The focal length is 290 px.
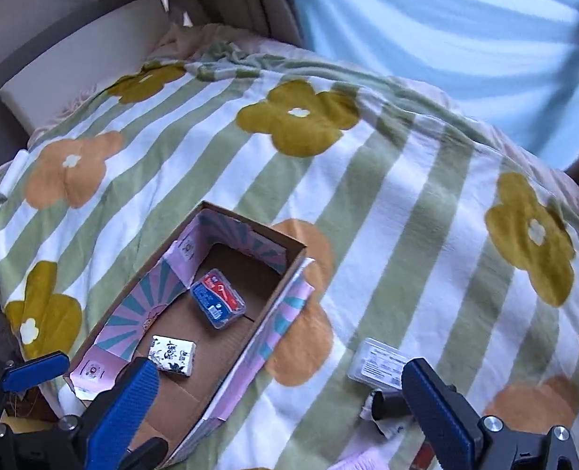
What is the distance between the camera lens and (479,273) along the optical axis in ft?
1.359

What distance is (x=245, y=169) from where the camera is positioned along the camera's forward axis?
557mm

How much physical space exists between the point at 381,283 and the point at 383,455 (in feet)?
0.882

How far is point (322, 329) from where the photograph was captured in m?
0.409

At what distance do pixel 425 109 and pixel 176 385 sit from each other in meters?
0.767

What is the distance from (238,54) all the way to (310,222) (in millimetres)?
729

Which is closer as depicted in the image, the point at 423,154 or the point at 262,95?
the point at 423,154

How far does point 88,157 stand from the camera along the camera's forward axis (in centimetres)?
57.0

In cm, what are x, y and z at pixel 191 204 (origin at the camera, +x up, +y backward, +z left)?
(6.3, -52.8, 18.6)

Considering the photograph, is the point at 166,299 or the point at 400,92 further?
the point at 400,92

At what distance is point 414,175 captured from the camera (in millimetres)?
520

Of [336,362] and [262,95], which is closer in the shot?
[336,362]

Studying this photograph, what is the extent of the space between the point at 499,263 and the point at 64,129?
1.153 m

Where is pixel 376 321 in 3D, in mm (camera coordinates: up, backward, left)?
(-130, -414, -135)

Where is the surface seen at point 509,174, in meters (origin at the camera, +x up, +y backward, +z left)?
(0.161, -0.510, -0.501)

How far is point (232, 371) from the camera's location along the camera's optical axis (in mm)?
283

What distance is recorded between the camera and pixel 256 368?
0.364 metres

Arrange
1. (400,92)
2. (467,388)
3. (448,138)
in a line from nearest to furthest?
(467,388) < (448,138) < (400,92)

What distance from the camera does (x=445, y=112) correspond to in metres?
0.587

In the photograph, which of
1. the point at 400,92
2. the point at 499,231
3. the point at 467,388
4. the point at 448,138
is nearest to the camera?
the point at 467,388

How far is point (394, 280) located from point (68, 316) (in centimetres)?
59.2

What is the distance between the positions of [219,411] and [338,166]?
46.2 cm

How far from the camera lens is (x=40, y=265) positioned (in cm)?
44.6
